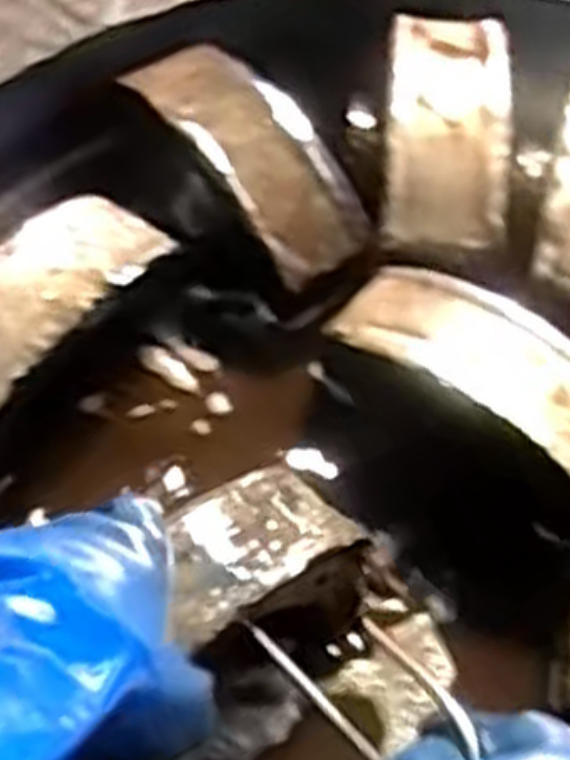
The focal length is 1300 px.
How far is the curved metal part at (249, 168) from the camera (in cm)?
69.5
